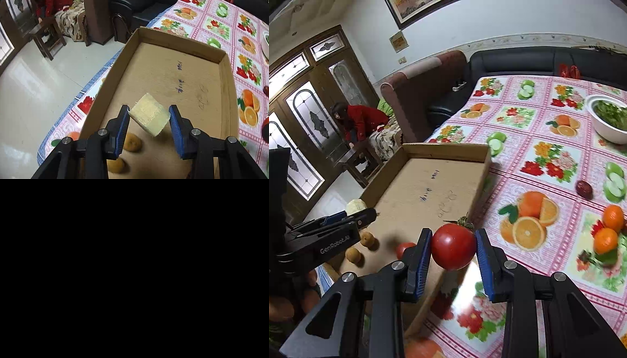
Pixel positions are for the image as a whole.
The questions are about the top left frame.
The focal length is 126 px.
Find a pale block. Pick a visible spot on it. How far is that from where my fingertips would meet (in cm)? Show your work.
Where the fingertips would meet: pixel (148, 108), depth ≈ 13.1 cm
Pale block: pixel (149, 117), depth ≈ 10.4 cm
Forward = object depth − fingertip depth = 10.4 − 13.1 = -2.7 cm
Right of the fingertips ≈ 0.1 cm
Down from the fingertips ≈ 0.1 cm
Straight-line distance = √(forward² + right² + down²) = √((-2.7)² + 0.1² + 0.1²) = 2.7 cm
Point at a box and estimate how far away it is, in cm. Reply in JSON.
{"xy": [175, 73], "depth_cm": 23.5}
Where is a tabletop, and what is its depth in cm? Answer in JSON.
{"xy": [220, 28], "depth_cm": 35.4}
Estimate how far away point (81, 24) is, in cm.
120.5
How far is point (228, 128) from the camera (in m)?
0.161
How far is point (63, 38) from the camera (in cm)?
140.5
